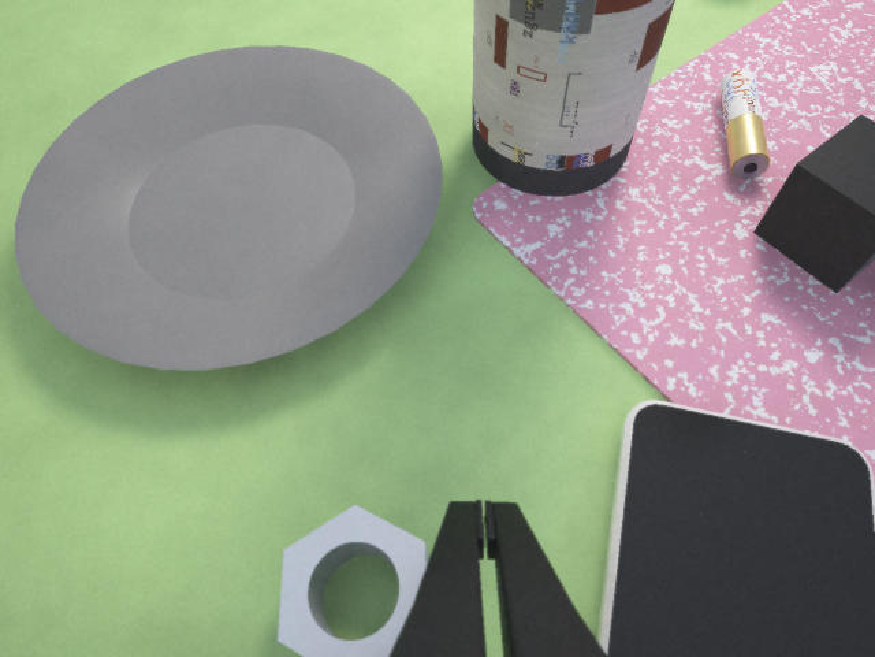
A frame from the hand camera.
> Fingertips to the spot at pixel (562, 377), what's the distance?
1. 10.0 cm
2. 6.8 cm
2.
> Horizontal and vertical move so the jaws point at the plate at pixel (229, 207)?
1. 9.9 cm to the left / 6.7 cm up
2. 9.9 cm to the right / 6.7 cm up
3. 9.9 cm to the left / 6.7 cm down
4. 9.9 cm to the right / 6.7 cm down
1.
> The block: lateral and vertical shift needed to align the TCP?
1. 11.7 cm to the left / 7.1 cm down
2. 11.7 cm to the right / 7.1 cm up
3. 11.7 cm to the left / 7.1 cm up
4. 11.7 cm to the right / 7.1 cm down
2.
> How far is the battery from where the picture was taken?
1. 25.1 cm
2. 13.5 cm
1.
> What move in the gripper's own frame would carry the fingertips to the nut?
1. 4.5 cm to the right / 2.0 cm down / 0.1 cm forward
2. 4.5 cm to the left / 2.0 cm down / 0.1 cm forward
2.
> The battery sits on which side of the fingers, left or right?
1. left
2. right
2.
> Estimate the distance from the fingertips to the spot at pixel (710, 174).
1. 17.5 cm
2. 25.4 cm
1.
